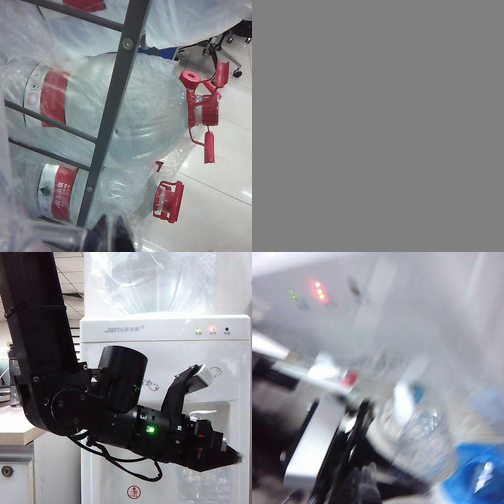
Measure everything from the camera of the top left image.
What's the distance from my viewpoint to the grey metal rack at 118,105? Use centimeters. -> 30.7 centimeters
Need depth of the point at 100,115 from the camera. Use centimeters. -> 38.1 centimeters
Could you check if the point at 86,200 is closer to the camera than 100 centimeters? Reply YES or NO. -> YES
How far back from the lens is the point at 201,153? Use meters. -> 1.082 meters
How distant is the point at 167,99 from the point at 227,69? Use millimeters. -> 105 millimeters
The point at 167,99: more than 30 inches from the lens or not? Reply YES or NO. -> NO
